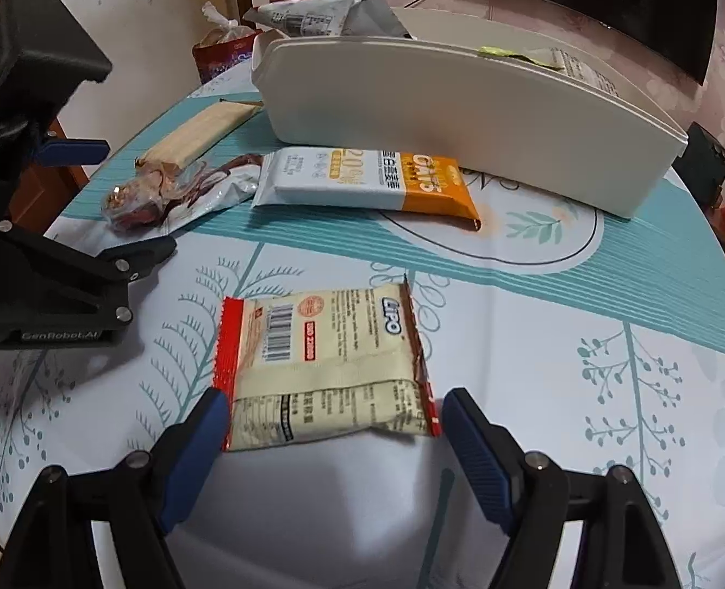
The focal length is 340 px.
How far would I have to move to get from the cream plastic bin at (444, 106) to the round table at (579, 340) in a straight line in meters? Just the number.
0.150
If you stretched a string from pixel (227, 116) straight to pixel (353, 501), how long would it be in meters? Just the number.
0.307
At what distance from the camera does the round table at (579, 340) appear in meters? Just the number.
0.138
camera to the cream plastic bin at (444, 106) distance pls
[meters] Just the number.
0.173
is the camera less than 0.04m away from pixel (200, 455)
Write 1 for yes and 0 for no.
0
Which has the larger distance to the camera, pixel (180, 508) or pixel (353, 501)?
pixel (353, 501)
